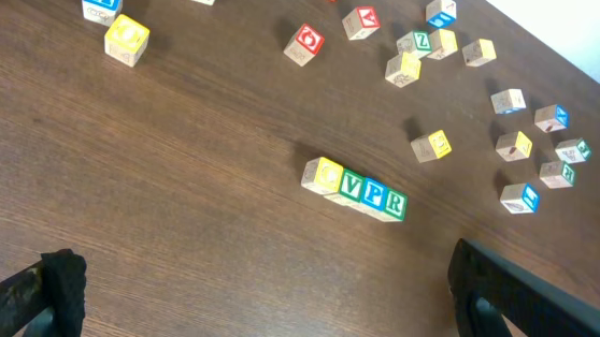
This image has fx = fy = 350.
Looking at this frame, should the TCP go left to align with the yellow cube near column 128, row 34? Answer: yep
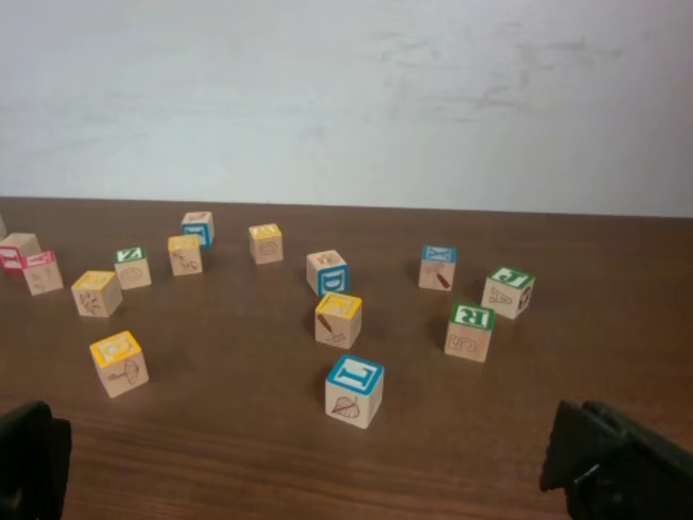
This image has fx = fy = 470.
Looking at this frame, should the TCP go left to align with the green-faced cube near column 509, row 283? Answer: nope
